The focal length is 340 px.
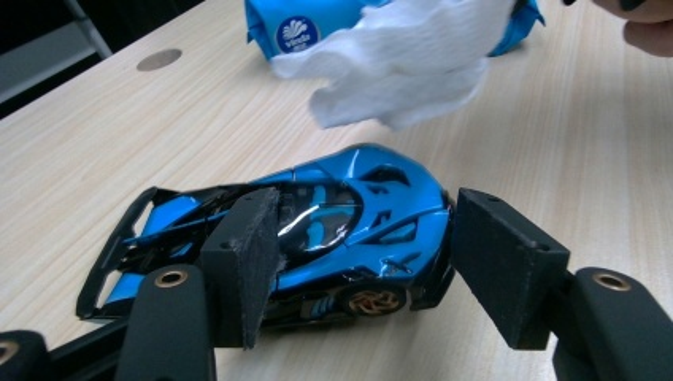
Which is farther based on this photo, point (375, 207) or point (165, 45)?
point (165, 45)

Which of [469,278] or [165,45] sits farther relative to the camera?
[165,45]

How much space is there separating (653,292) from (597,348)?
4.34 inches

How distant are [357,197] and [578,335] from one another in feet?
0.247

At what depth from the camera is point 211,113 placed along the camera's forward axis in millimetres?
274

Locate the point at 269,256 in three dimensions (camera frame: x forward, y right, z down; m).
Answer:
(0.089, -0.017, 0.017)

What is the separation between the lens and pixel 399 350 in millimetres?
131

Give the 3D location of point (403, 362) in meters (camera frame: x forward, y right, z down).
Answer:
(0.127, 0.026, 0.064)

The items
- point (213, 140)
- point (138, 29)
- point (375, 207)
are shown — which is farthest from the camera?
point (138, 29)

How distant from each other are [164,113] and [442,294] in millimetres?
270

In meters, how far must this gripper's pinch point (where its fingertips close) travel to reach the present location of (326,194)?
0.022

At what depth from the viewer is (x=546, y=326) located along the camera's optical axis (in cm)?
7.2

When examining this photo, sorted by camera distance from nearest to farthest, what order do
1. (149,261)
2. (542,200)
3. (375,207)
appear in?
1. (375,207)
2. (149,261)
3. (542,200)

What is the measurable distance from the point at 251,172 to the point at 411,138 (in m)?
0.102

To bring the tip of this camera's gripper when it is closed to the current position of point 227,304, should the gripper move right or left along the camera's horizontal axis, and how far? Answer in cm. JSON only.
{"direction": "left", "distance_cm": 3.3}

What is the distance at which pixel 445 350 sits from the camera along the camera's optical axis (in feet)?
0.420

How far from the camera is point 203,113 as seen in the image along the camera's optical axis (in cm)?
27.6

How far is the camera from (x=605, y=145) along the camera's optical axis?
0.602ft

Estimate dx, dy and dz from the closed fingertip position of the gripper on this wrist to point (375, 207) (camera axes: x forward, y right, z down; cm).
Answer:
(0.6, 0.3, -0.1)

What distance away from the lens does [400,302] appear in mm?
99

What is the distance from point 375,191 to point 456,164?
87 millimetres

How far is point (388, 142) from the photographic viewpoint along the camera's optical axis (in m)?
0.214

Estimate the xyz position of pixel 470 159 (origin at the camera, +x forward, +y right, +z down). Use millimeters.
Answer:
(193, 76, -17)

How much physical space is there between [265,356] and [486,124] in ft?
0.582

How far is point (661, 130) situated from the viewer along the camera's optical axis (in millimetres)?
183

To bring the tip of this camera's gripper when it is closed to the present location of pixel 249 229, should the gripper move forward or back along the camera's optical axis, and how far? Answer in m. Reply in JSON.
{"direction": "back", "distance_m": 0.035}

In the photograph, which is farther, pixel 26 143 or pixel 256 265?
pixel 26 143
